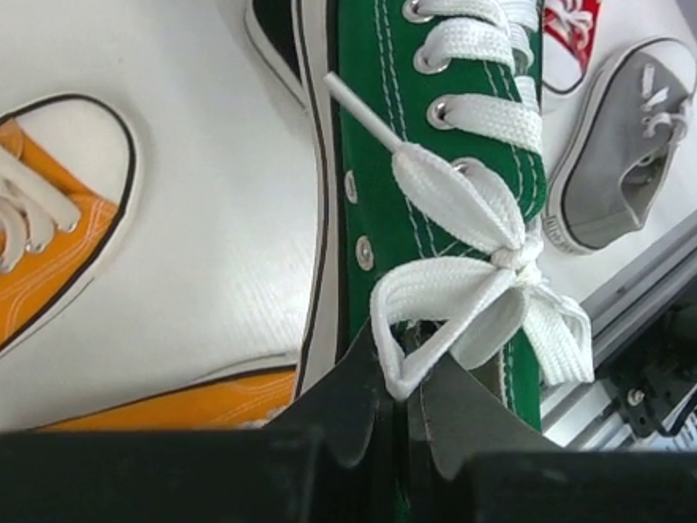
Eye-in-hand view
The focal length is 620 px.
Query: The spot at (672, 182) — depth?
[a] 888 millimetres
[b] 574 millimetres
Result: b
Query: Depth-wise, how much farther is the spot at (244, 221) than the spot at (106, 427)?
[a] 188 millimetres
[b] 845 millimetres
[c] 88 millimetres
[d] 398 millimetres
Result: c
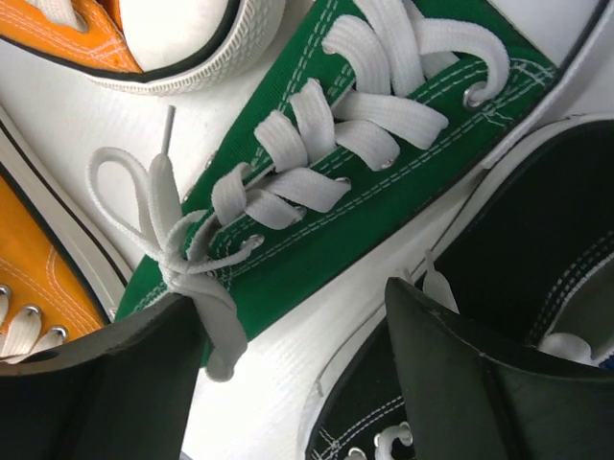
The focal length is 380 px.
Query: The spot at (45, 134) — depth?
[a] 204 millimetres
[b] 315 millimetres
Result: a
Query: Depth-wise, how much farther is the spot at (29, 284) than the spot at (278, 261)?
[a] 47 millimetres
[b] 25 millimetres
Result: a
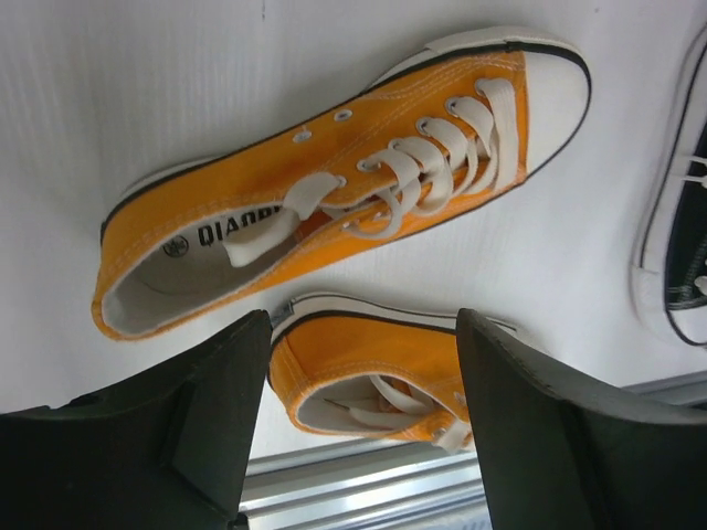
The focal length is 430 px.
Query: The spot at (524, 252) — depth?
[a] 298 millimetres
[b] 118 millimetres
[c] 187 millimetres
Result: a
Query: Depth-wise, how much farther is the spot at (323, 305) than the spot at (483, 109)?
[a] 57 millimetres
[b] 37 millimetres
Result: a
